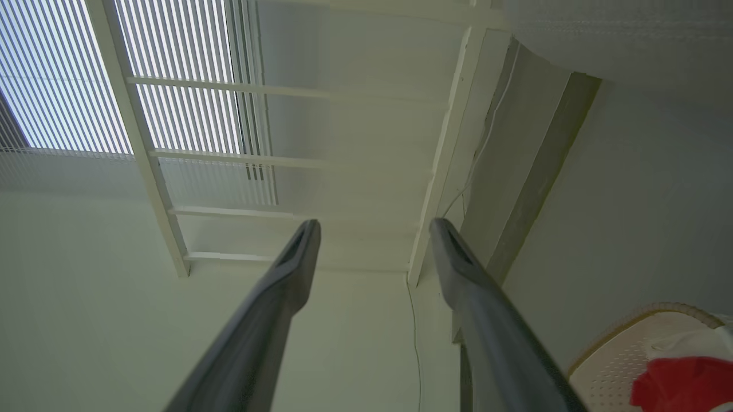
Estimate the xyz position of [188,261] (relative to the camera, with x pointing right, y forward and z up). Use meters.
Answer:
(-0.682, 1.063, -0.214)

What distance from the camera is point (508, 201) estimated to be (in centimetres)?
74.2

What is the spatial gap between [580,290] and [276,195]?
3.170 ft

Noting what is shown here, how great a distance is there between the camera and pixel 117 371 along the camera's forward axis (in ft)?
3.113

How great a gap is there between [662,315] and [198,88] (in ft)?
3.523

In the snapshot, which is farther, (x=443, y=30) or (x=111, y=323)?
(x=111, y=323)

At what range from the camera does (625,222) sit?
1.598ft

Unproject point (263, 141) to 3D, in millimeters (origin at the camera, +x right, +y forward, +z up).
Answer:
(-331, 902, 207)

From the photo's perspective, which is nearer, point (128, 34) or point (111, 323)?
point (128, 34)

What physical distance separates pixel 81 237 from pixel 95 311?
12.36 inches

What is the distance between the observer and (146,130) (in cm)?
77.0

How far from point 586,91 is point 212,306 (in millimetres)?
1285

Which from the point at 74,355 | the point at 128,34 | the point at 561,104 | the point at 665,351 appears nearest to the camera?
the point at 665,351

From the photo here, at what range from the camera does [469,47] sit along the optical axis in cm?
63.3

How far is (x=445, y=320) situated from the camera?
1049mm

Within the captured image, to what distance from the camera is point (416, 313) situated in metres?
1.041

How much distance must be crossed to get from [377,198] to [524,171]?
553 millimetres

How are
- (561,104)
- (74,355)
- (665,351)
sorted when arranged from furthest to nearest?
1. (74,355)
2. (561,104)
3. (665,351)

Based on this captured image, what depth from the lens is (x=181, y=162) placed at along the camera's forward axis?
0.972 meters

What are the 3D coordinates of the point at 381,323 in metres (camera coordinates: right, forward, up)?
(0.056, 1.020, -0.430)

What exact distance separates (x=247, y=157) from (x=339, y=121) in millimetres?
337

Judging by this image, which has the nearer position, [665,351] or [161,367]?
[665,351]

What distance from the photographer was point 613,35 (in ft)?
0.639
